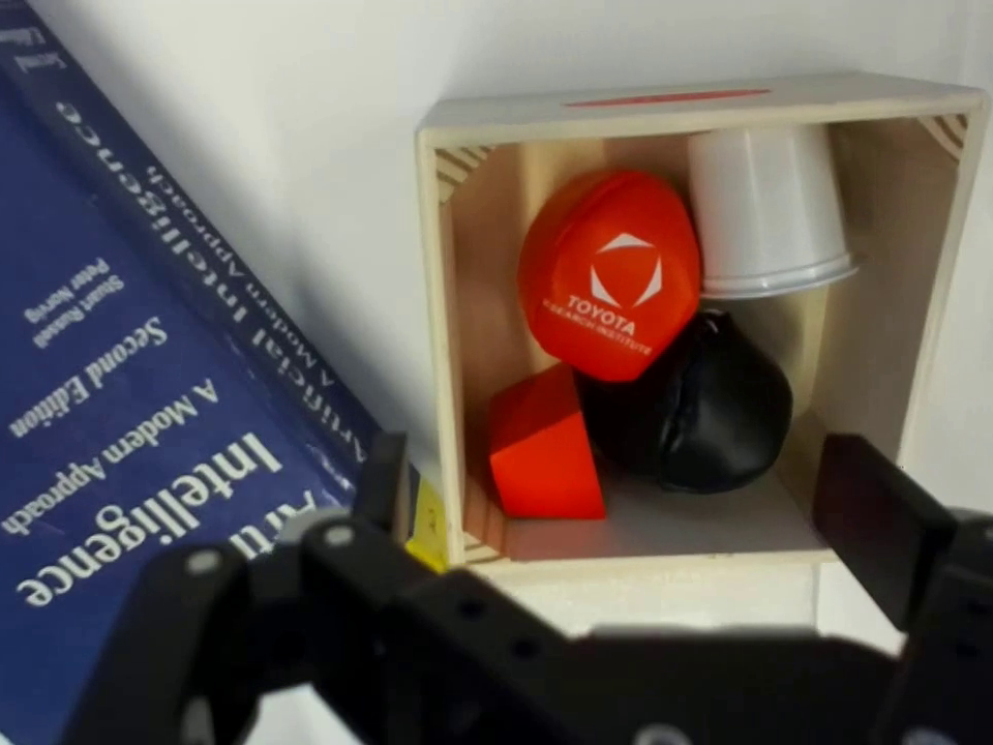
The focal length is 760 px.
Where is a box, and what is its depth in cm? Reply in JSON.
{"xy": [846, 332], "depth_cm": 24.3}
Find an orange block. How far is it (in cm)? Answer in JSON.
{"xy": [542, 467], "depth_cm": 23.6}
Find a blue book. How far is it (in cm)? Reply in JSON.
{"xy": [60, 425], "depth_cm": 22.9}
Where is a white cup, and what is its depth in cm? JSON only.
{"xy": [768, 213], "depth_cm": 20.6}
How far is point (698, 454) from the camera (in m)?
0.226
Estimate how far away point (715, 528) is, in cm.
23.7
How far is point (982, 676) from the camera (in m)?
0.080
